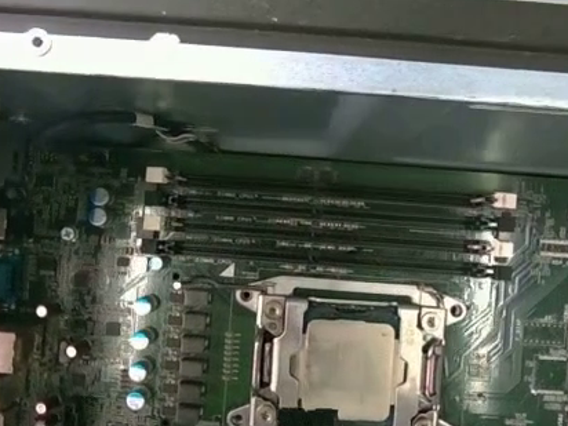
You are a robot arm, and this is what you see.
What is the range offset of the spot at (494, 371) behind the spot at (144, 75), in mm? No need to be exact.
Answer:
147
From this vantage point, how far off is the cover at pixel (349, 371), in mm? No need to be exact.
Answer:
236
From where this photo was taken, how far away is the spot at (47, 160), in mm? No need to be exact.
Answer:
246
Tell me the distance between the camera and the spot at (55, 142). Report lengths in mm. No need to be exact.
Answer:
243
How far does the camera sit from the spot at (527, 236), in mm? No need to be exact.
Answer:
247
What is the depth value of the spot at (44, 211), in mm? No need to be exact.
Answer:
245
